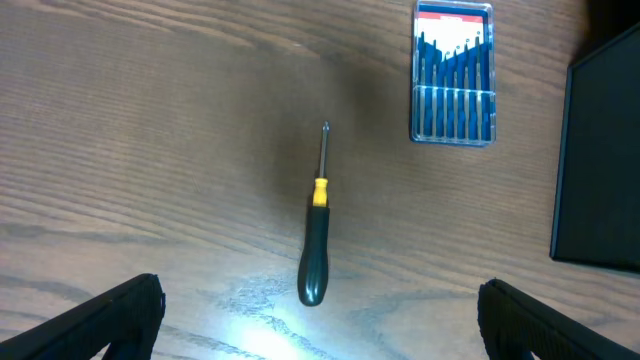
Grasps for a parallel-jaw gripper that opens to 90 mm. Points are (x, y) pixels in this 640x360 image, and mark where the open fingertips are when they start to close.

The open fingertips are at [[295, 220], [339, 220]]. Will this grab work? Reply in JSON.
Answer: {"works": true}

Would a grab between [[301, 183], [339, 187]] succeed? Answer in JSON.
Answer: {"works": false, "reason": "off_balance"}

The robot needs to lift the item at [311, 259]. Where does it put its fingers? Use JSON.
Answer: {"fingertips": [[290, 240], [340, 241]]}

